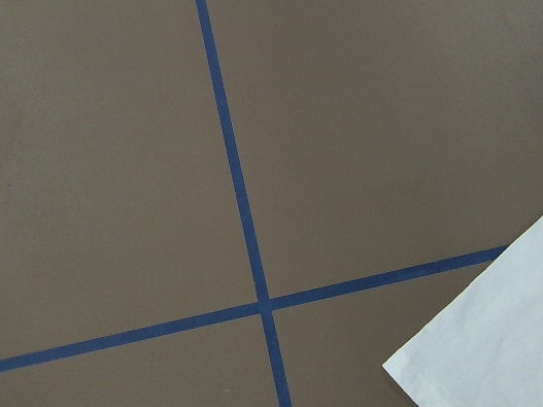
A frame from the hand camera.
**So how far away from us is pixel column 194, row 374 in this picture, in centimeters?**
Roughly 40.1 cm.

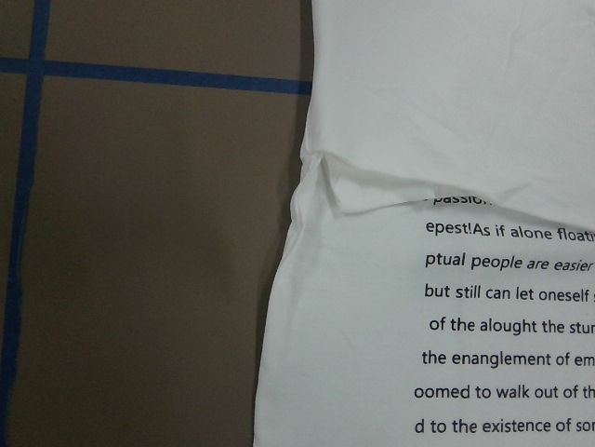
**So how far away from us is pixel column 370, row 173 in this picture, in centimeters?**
Roughly 29.6 cm.

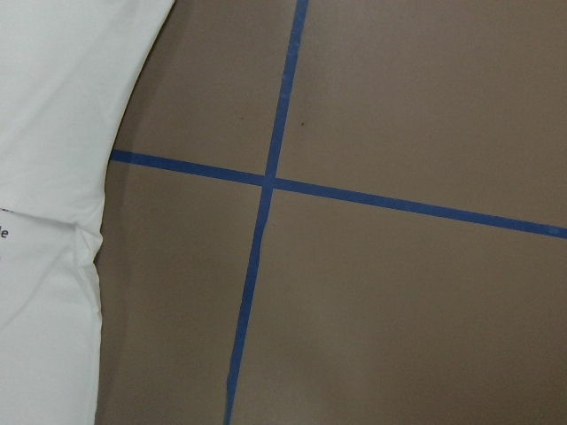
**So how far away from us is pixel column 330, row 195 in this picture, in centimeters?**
Roughly 37.4 cm.

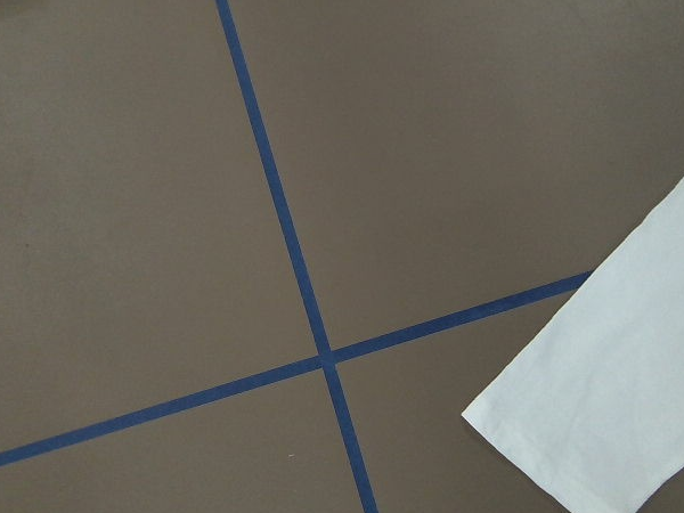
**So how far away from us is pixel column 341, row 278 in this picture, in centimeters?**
Roughly 41.4 cm.

